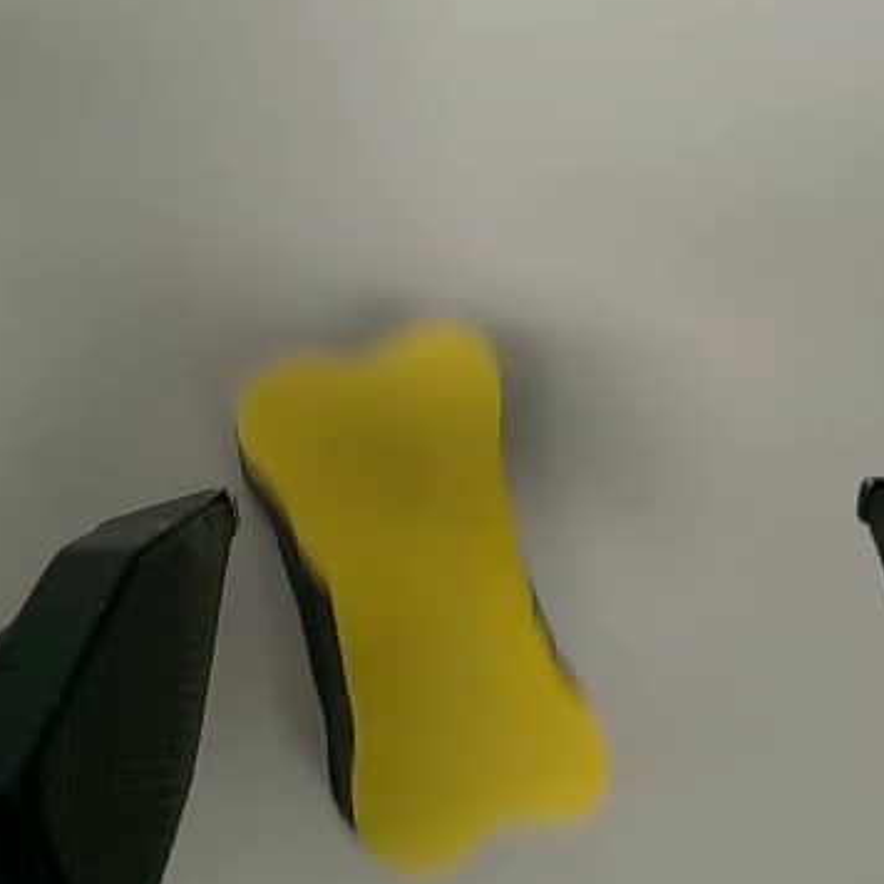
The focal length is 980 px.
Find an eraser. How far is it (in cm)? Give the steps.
Location: (420, 594)
Edge pixels: (353, 352), (488, 837)
Apparent size = √((488 - 353)² + (837 - 352)²) = 503 px
Actual size ≈ 7.3 cm
Distance from the camera = focal length · actual size / apparent size = 980 · 7.3 / 503 = 14.2 cm
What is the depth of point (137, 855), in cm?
7.5
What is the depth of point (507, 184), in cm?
16.4
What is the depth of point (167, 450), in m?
0.14
